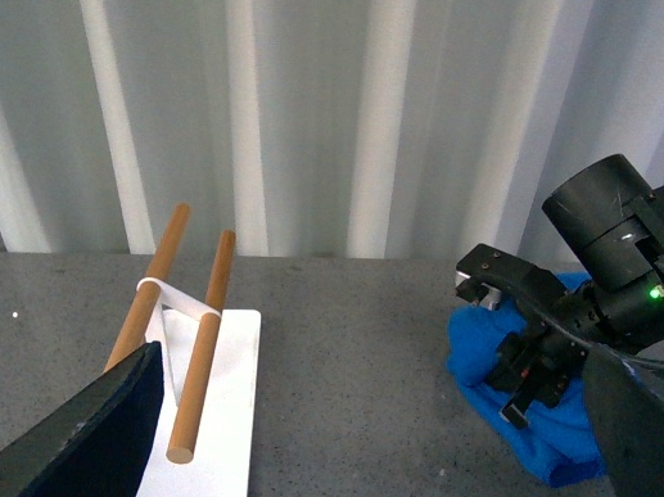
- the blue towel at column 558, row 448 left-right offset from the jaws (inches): right 6.0
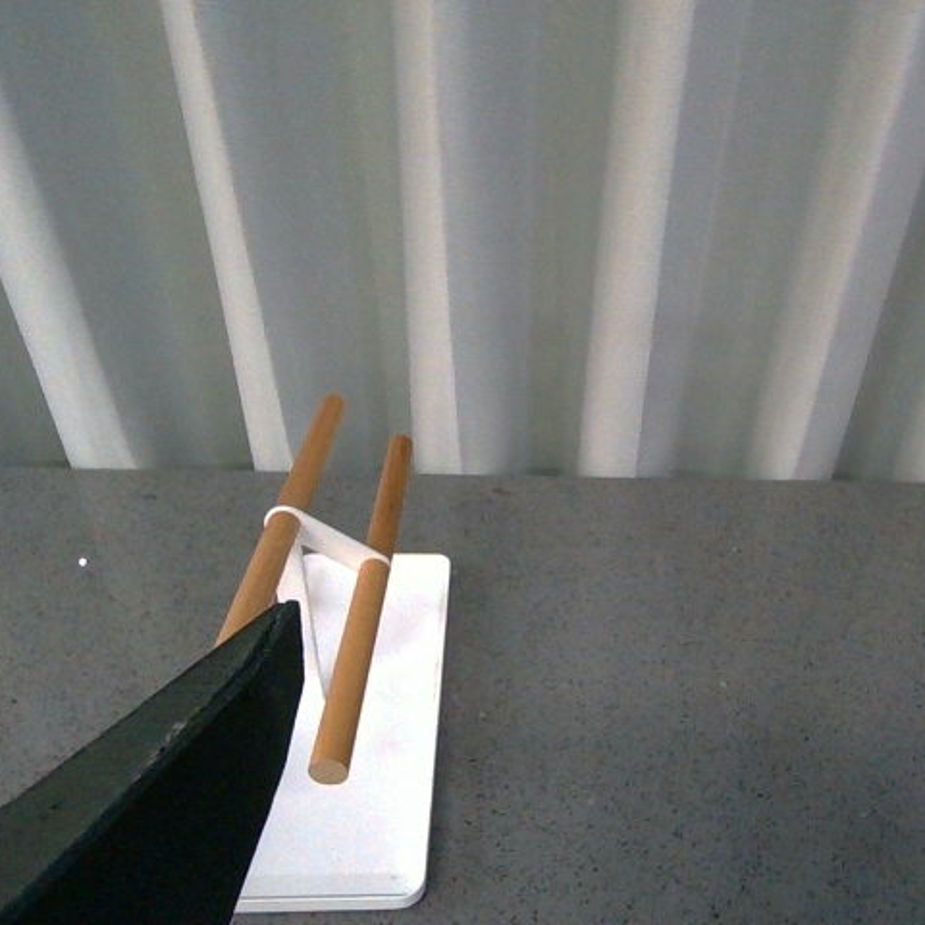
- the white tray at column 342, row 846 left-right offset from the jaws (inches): left 4.1
